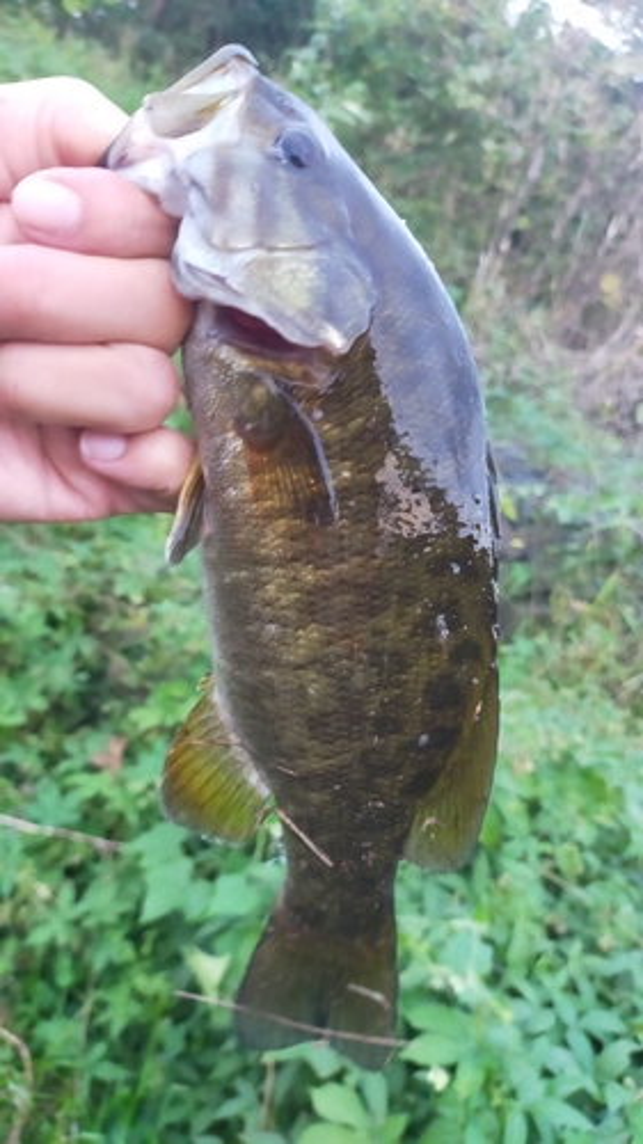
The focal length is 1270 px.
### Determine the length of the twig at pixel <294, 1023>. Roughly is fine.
approx. 6 centimeters

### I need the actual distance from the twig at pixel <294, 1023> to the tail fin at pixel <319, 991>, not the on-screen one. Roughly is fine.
approx. 1 centimeter

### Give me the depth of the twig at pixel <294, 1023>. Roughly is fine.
approx. 31 centimeters

